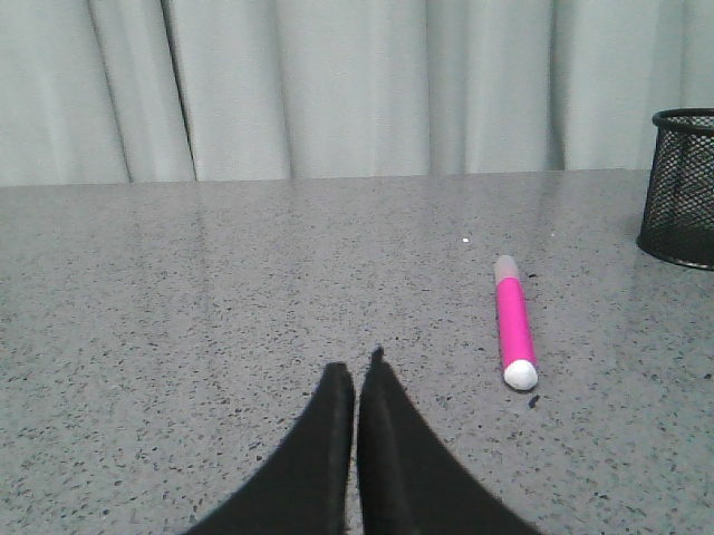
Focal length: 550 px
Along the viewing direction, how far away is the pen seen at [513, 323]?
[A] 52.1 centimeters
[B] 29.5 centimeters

B

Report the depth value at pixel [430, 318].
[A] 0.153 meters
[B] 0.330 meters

B

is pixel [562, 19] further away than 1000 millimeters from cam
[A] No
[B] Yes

A

